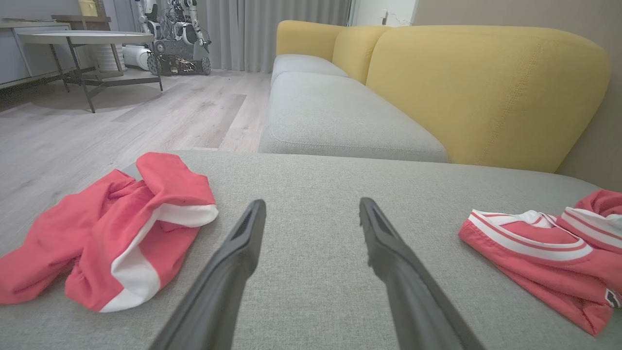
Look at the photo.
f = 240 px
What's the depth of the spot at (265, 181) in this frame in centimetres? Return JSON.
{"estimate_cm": 37.3}

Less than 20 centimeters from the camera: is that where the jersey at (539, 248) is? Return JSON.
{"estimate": false}

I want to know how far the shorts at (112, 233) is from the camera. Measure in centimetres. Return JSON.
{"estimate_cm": 19.6}

